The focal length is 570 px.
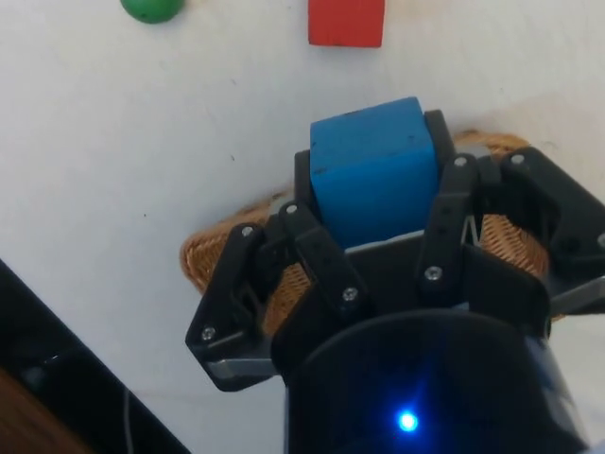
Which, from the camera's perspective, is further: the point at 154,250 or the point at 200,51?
the point at 154,250

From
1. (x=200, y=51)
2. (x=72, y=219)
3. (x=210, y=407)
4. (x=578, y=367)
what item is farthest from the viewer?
(x=210, y=407)

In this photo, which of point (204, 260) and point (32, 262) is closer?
point (204, 260)

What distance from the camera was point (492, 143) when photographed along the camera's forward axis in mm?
389

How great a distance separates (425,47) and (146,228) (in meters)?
0.306

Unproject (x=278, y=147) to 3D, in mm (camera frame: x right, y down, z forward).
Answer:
(-22, -76, 485)

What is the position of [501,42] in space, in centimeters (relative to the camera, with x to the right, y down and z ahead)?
(14.0, -13.9, 41.2)

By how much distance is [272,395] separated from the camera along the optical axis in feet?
2.283

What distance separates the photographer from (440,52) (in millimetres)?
421

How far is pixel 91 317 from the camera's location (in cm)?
64.6

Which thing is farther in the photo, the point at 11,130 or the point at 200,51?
the point at 11,130

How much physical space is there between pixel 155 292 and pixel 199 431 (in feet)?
0.809

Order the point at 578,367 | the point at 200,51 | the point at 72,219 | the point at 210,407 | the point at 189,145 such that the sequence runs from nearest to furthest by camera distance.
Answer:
1. the point at 200,51
2. the point at 189,145
3. the point at 72,219
4. the point at 578,367
5. the point at 210,407

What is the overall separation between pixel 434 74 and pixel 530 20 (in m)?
0.073

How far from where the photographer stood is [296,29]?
1.390ft

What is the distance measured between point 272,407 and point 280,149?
0.361 m

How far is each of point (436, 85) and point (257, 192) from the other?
17.9cm

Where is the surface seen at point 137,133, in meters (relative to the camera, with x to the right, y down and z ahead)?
(-0.143, -0.089, 0.494)

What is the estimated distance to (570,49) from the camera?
0.409m

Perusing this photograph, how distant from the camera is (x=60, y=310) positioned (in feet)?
2.119

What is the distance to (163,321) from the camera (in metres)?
0.636

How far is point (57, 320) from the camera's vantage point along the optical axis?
0.665 meters

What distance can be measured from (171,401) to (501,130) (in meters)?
0.512
